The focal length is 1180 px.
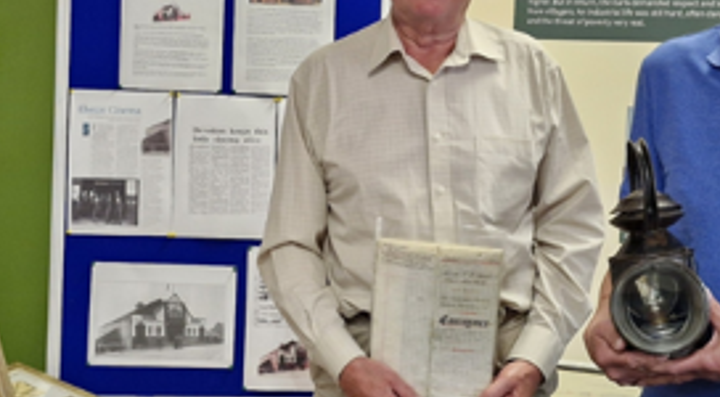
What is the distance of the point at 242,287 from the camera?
2.56 meters

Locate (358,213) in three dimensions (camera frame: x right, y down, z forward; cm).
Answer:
(0, 3, 203)

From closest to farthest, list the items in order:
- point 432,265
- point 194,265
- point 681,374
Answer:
point 681,374 → point 432,265 → point 194,265

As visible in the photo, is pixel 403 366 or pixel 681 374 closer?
pixel 681 374

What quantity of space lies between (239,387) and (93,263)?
16.6 inches

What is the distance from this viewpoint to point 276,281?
2044 millimetres

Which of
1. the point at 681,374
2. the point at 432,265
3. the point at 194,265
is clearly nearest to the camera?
the point at 681,374

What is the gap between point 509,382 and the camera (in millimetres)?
1958

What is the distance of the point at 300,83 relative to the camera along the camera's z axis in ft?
6.91

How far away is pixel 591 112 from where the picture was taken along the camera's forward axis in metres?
3.41

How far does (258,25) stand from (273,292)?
2.34 feet

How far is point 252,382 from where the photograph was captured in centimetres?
258

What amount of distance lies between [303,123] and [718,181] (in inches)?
29.5

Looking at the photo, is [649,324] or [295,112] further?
[295,112]

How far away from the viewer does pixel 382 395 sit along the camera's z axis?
1934 millimetres

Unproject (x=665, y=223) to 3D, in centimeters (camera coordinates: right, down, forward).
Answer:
(41, 3, 159)

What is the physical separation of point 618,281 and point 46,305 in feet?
4.94

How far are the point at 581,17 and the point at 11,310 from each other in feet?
5.86

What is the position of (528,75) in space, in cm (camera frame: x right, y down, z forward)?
(29, -21, 207)

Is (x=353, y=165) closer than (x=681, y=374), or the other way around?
(x=681, y=374)

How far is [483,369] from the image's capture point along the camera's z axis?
6.49 feet

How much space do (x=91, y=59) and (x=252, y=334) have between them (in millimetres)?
692

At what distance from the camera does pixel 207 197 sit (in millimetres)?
2532
